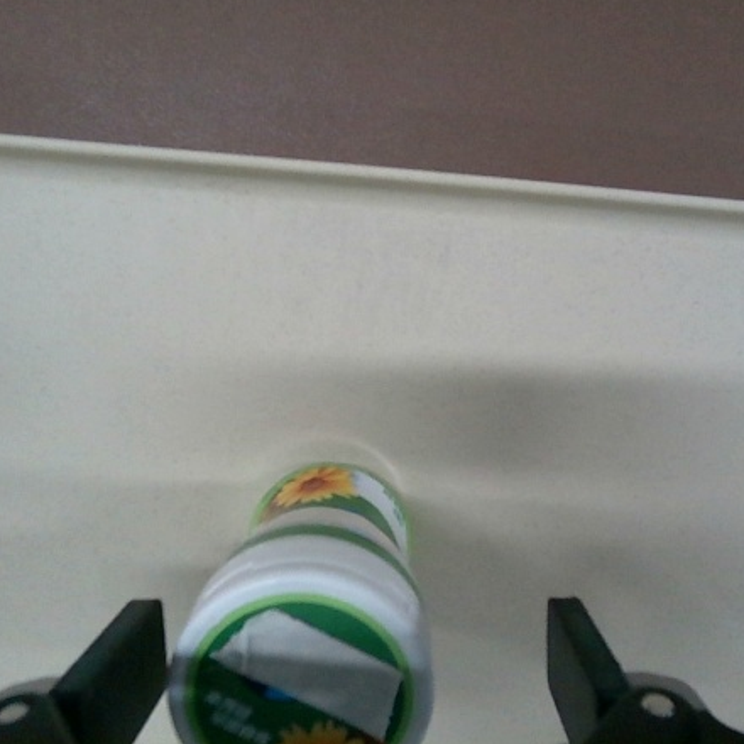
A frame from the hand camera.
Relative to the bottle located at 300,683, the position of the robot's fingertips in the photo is higher.
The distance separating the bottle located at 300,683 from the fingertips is 3.4 cm.
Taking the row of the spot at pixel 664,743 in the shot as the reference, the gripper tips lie above it.
